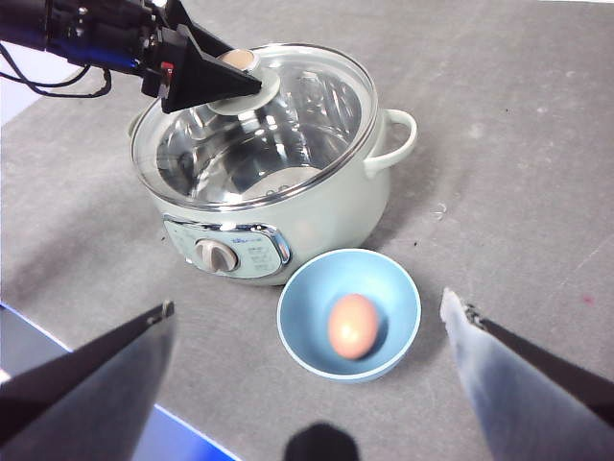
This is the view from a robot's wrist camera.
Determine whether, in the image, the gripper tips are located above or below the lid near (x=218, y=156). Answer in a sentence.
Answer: The gripper tips appear below the lid near (x=218, y=156) in the image.
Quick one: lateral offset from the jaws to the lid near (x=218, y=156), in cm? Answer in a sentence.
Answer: To be in line with the lid near (x=218, y=156), the fingertips should slide 11.2 centimetres to the left.
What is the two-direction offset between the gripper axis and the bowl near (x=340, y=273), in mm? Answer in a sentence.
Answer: To line the gripper up with the bowl near (x=340, y=273) in its own frame, it should move 25 millimetres to the right and 114 millimetres down.
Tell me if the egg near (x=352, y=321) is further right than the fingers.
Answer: Yes
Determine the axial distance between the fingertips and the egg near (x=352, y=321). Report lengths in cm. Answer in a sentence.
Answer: For the fingertips to be even with the egg near (x=352, y=321), the arm must advance 20.0 centimetres.
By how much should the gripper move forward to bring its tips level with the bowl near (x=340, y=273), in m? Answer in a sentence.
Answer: The fingertips would draw level with the bowl near (x=340, y=273) after a forward move of 0.250 metres.
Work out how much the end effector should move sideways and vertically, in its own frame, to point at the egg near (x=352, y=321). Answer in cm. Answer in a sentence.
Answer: Aligning the claw with the egg near (x=352, y=321) in the gripper's frame takes 3.3 centimetres to the right and 13.4 centimetres down.
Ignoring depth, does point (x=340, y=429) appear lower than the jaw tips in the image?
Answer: Yes.
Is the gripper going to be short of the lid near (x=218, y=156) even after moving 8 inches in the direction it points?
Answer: Yes
